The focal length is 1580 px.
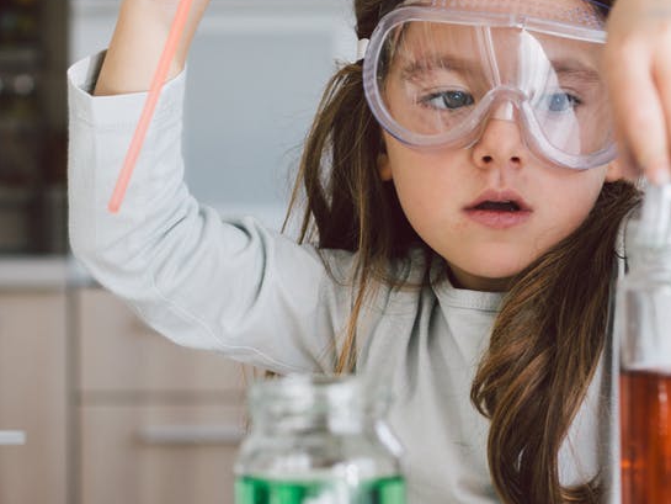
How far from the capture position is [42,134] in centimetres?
353

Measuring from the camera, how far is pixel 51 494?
9.78ft

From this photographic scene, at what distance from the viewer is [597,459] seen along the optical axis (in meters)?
1.10

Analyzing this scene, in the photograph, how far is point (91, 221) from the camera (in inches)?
40.0

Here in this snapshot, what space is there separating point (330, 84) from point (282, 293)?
0.69ft

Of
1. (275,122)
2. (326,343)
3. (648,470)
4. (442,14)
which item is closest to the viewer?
(648,470)

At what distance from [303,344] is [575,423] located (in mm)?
229

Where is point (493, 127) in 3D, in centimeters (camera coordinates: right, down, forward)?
(10, -8, 104)

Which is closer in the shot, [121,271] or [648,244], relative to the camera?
[648,244]

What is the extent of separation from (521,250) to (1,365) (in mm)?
2032

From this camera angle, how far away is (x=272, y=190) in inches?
126

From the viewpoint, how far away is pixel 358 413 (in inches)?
22.0

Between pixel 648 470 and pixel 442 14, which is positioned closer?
pixel 648 470

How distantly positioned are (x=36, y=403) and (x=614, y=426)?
6.67 feet

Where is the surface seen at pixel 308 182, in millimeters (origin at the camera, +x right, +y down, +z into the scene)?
(-22, -56, 1293)

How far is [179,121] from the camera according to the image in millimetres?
1028

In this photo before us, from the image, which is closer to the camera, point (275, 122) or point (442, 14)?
point (442, 14)

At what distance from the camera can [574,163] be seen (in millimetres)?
1015

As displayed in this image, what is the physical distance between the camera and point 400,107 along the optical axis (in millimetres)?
1087

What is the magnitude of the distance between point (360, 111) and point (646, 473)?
0.69m

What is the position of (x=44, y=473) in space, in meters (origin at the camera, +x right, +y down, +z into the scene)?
(-0.55, 0.42, 2.99)

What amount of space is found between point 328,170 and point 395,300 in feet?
0.52

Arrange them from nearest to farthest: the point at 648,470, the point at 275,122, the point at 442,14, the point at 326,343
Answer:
the point at 648,470 < the point at 442,14 < the point at 326,343 < the point at 275,122
